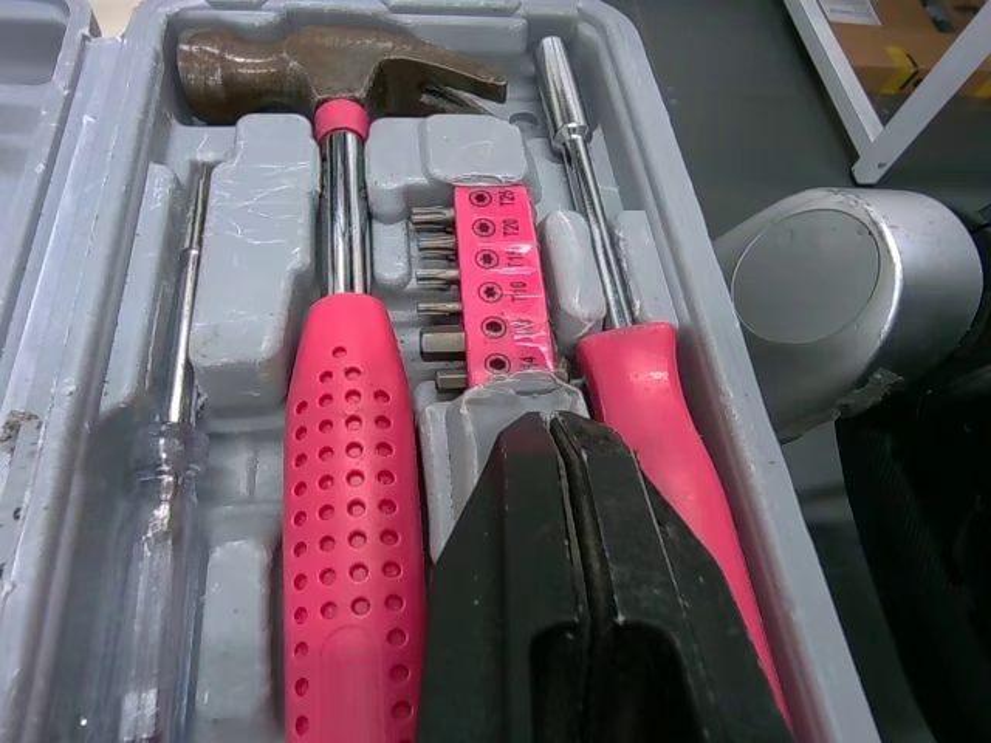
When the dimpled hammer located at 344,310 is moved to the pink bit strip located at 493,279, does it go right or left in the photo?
Right.
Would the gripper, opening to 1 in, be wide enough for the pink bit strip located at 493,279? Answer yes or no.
Yes.
